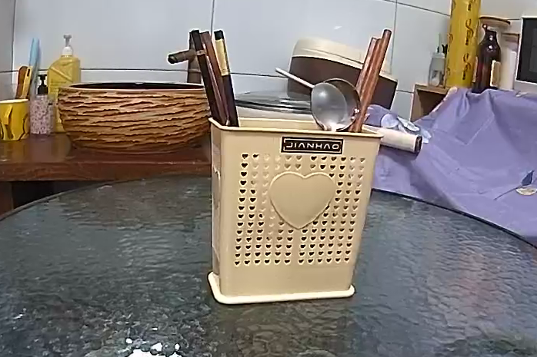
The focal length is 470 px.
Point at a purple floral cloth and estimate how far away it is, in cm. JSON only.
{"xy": [495, 143], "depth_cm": 104.8}
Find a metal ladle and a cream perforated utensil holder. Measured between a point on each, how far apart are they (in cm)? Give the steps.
Metal ladle: pixel (333, 99), depth ≈ 41.9 cm
Cream perforated utensil holder: pixel (290, 193), depth ≈ 39.4 cm
Difference across the image ≈ 9.9 cm
Depth difference = 41.9 - 39.4 = 2.5 cm
Straight-line distance = √(difference across the image² + depth difference²) = √(9.9² + 2.5²) = 10.2 cm
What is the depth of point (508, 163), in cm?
98.1
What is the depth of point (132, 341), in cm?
35.5
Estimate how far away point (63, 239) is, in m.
0.537
